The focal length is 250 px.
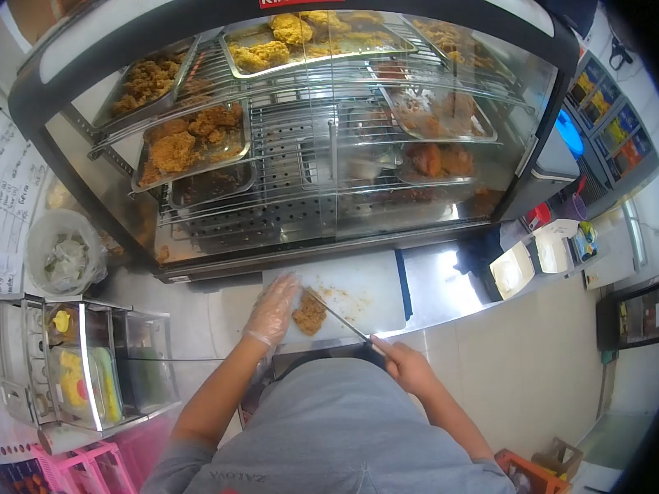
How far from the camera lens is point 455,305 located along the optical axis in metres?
0.64

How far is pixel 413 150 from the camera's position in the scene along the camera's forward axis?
560 mm

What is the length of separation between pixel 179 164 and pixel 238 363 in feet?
1.27

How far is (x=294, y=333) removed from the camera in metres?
0.58

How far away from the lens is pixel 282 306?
1.628 feet

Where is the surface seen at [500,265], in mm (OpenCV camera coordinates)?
(532, 53, 653)

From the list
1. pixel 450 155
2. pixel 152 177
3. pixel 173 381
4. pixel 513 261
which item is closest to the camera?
pixel 152 177

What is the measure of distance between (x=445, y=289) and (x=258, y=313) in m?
0.50

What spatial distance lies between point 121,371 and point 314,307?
0.67m

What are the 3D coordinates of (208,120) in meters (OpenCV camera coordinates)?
(-0.230, -0.252, 0.410)

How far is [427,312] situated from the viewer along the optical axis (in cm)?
64.1

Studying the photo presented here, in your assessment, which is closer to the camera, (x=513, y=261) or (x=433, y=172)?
(x=433, y=172)

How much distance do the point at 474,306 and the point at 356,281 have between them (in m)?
0.36

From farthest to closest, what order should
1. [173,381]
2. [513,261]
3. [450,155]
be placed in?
[173,381] → [513,261] → [450,155]

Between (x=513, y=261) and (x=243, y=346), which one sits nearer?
(x=243, y=346)

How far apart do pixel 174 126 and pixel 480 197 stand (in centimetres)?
76.1

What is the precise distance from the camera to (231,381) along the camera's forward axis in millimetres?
374

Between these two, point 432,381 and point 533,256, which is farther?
point 533,256

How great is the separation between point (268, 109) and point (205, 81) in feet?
1.07

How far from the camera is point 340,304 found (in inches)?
24.46

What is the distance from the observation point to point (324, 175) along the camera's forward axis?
1.940ft

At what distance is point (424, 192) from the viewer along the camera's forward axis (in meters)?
0.59

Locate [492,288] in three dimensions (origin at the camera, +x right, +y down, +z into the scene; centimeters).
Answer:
(47.8, 11.5, 62.2)
